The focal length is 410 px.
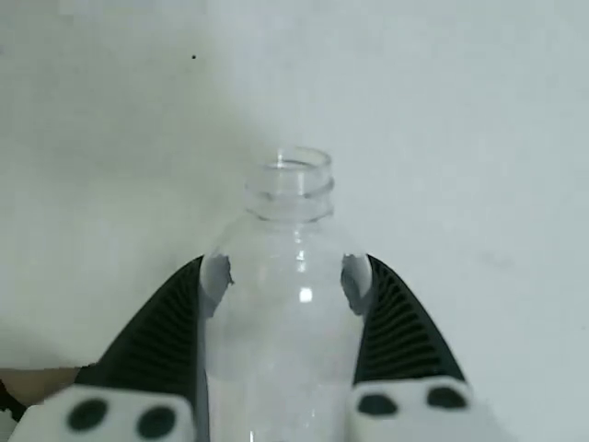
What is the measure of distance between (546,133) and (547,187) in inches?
0.89

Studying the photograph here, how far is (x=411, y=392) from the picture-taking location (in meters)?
0.076

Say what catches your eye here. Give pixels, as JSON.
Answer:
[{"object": "clear bottle", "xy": [290, 304]}]

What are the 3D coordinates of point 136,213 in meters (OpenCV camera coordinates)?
(-0.063, -0.003, 0.157)

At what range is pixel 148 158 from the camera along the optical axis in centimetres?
14.9

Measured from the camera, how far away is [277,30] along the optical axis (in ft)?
0.442

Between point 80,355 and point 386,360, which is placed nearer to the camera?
point 386,360

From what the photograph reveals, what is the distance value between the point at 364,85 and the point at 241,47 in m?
0.043

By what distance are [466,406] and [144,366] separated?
6.2 cm

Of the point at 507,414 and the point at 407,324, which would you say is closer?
the point at 407,324

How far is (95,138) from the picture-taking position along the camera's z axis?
0.476 ft

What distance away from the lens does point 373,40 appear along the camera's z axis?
0.138 metres

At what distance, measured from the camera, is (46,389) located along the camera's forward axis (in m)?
0.195

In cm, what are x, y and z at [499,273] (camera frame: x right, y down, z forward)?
(8.5, 2.3, 18.1)

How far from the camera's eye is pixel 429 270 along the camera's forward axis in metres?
0.177

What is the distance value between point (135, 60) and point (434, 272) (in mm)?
140

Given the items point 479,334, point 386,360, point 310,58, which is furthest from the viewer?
point 479,334

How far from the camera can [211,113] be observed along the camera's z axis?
0.144 metres
